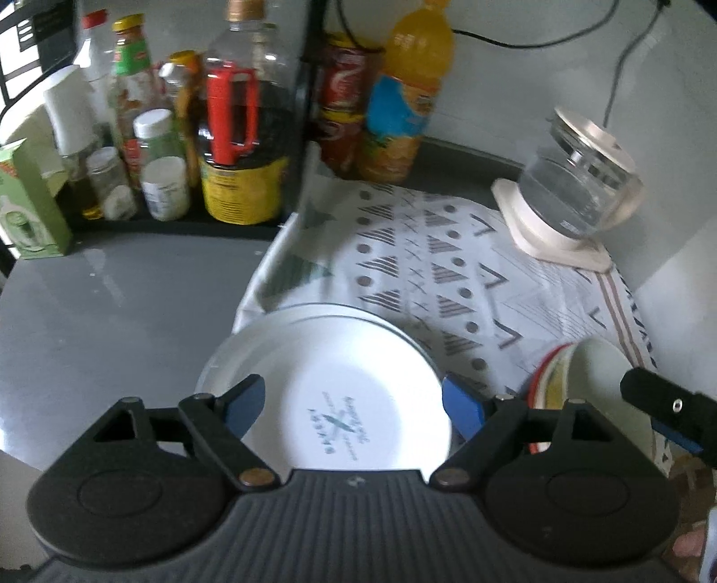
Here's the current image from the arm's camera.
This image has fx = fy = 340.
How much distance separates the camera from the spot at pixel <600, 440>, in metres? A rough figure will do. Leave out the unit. 0.07
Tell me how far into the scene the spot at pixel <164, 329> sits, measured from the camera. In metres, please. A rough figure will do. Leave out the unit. 0.30
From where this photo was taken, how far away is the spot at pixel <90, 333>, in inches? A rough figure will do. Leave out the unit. 11
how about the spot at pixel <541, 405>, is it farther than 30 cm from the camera No
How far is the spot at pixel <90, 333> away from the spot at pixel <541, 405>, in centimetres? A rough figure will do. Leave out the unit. 43
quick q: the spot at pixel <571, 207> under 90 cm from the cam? Yes
